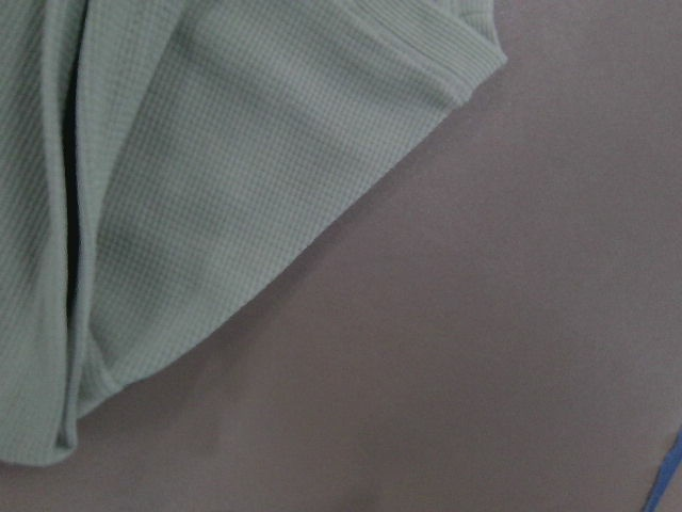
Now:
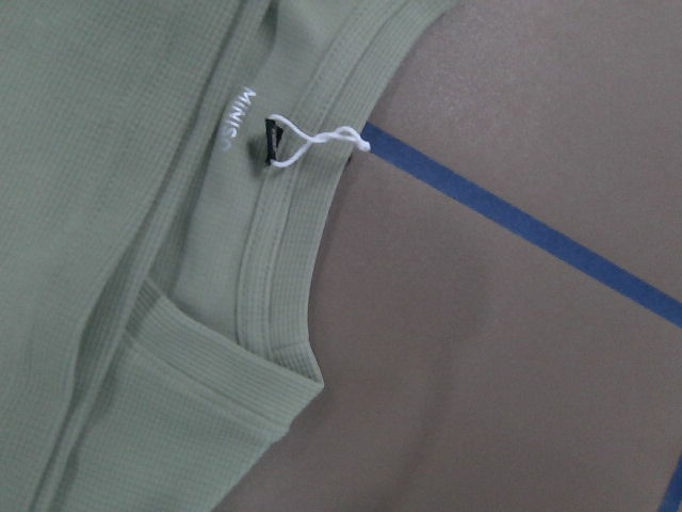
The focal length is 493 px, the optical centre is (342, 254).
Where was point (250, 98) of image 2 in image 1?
out of view
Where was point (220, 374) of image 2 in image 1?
[409, 25]
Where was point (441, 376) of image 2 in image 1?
[608, 80]
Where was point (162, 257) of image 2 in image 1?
out of view
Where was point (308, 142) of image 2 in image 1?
out of view
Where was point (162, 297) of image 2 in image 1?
out of view
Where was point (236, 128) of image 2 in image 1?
out of view
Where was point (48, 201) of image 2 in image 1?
out of view
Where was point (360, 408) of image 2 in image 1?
[532, 97]
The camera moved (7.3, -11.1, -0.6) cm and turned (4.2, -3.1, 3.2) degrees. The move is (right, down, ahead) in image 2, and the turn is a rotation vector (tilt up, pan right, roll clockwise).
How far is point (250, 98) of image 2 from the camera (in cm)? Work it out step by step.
Same point in image 1: out of view, so can't triangulate
Estimated depth ≈ 18.1 cm
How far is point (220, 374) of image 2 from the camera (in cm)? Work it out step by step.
Same point in image 1: (409, 25)
Lens distortion: small
Corrected for the turn = (409, 25) rotated by (-4.2, 3.1, -3.2) degrees = (422, 62)
Disparity in y = 62 − 374 = -312 px
Pixels from centre = 62 − 254 = -192 px
Depth = (focal length × move down − pixels from centre × move ahead) / disparity = (493 × (-11.1) − (-192) × (-0.6)) / (-312) = (-5472.3 − 115.2) / (-312) = -5587.5 / (-312) = 17.9 cm
